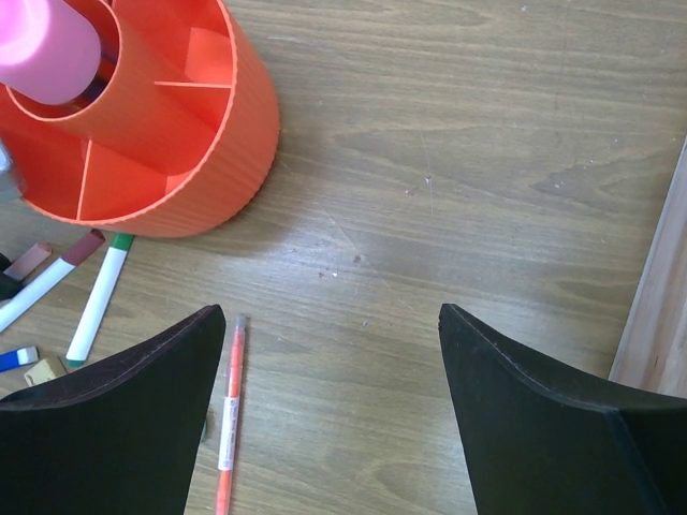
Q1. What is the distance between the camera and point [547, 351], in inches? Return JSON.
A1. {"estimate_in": 10.2}

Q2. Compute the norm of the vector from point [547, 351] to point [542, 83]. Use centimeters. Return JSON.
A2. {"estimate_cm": 17.1}

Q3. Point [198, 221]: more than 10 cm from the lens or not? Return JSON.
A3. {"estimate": true}

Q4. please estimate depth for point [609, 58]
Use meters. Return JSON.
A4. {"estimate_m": 0.264}

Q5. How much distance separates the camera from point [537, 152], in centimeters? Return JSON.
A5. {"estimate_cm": 26.8}

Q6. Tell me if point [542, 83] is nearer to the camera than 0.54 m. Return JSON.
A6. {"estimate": true}

